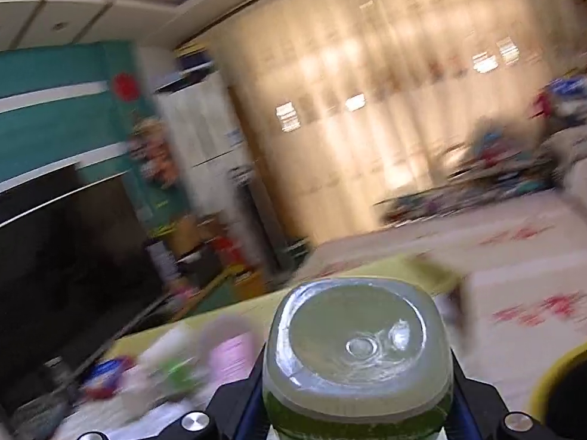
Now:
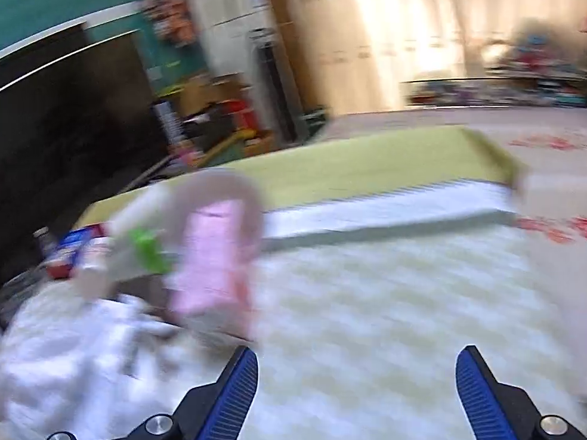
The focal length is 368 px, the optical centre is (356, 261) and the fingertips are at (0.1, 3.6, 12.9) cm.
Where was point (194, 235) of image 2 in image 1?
[217, 360]
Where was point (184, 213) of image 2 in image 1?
[207, 345]
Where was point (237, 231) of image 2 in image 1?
[249, 354]
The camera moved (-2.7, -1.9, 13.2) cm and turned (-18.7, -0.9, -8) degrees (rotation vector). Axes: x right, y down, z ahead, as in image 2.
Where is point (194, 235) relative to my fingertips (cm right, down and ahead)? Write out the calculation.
Same point in image 1: (217, 360)
Lens distortion: too large to triangulate
Depth by eye: about 27.5 cm
Right of the camera: about -13.0 cm
Down from the camera: about -2.1 cm
Offset = (right, down, depth) - fingertips = (-13.0, -2.1, 27.5) - (0.1, 3.6, 12.9) = (-13.1, -5.7, 14.6) cm
Between the fingers? no
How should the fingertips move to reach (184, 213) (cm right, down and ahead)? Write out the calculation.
Same point in image 1: (207, 345)
Lens distortion: large, but it has little effect on this depth
Without the rotation = (207, 345) rotated by (18.7, 0.9, 8) degrees = (214, 203)
Parallax in x = 214 - 184 = 30 px
Pixels from centre = 214 - 356 = -142 px
Depth = (focal length * move right - pixels from centre * move ahead) / parallax = (368 * (-2.7) - (-142) * 13.2) / 30 = (-993.6 - (-1874.4)) / 30 = 880.8 / 30 = 29.4 cm
Right of the camera: about -15.0 cm
Down from the camera: about -4.2 cm
Offset = (right, down, depth) - fingertips = (-15.0, -4.2, 29.4) - (0.1, 3.6, 12.9) = (-15.1, -7.8, 16.5) cm
Between the fingers? no
